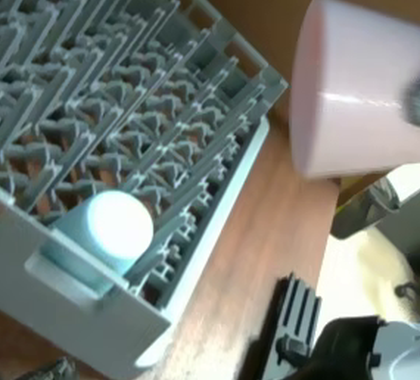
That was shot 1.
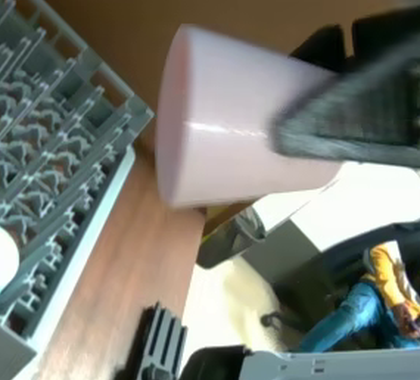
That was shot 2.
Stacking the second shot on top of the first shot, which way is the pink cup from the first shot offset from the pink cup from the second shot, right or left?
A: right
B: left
A: right

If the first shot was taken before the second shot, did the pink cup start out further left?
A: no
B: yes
A: no

